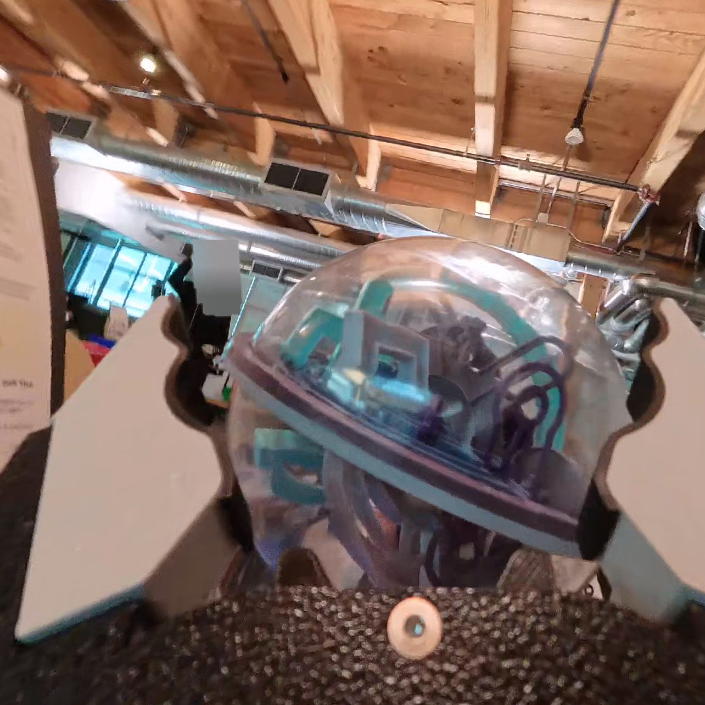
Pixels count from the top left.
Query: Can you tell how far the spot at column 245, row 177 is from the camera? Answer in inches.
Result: About 175.7 in.
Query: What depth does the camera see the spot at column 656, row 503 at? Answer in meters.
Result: About 0.063 m.
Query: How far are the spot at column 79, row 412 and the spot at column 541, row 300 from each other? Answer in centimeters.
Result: About 14.5 cm.
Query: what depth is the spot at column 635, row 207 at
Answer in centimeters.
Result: About 318.4 cm.
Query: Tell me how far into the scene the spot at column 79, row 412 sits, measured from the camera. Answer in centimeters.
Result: About 9.3 cm.
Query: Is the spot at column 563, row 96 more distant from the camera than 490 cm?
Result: No.
